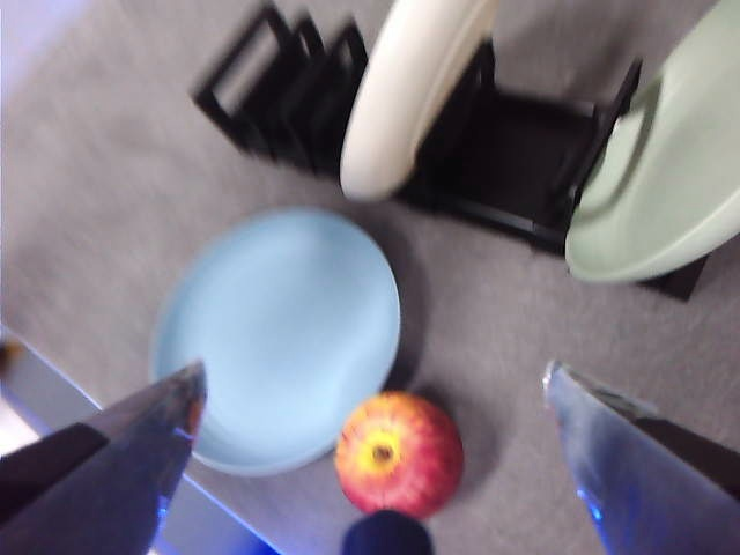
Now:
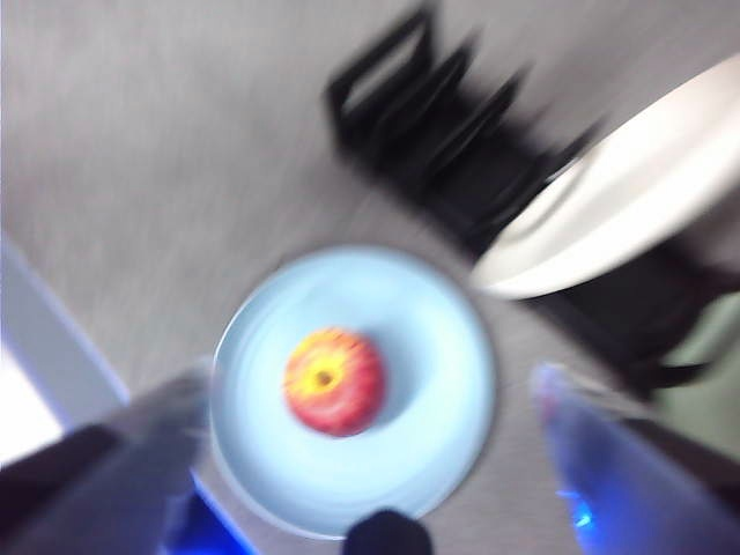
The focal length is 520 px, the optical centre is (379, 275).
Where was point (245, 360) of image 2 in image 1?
[190, 349]
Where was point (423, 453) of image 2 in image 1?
[360, 381]
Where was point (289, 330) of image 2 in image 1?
[224, 311]
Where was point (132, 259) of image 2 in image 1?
[92, 298]
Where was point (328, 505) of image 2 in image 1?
[279, 454]
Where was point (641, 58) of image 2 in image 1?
out of view
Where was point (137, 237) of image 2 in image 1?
[93, 279]
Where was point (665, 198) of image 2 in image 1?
[399, 21]
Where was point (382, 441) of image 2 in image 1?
[321, 382]
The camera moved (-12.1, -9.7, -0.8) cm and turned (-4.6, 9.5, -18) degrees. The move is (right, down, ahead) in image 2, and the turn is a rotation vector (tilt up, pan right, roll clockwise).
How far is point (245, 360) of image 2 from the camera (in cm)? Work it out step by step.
In image 1: (190, 349)
Lens distortion: small
Corrected for the turn = (190, 349) rotated by (4.6, -9.5, 18) degrees = (79, 231)
Shift in x = 79 - 245 = -166 px
Pixels from centre = 79 - 379 = -300 px
Depth = (focal length × move right - pixels from centre × move ahead) / shift = (520 × (-12.1) - (-300) × (-0.8)) / (-166) = (-6292 - 240) / (-166) = -6532 / (-166) = 39.3 cm
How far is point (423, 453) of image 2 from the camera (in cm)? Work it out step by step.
In image 1: (360, 381)
Lens distortion: small
Corrected for the turn = (360, 381) rotated by (4.6, -9.5, 18) degrees = (248, 316)
Shift in x = 248 - 423 = -175 px
Pixels from centre = 248 - 379 = -131 px
Depth = (focal length × move right - pixels from centre × move ahead) / shift = (520 × (-12.1) - (-131) × (-0.8)) / (-175) = (-6292 - 104.8) / (-175) = -6396.8 / (-175) = 36.6 cm
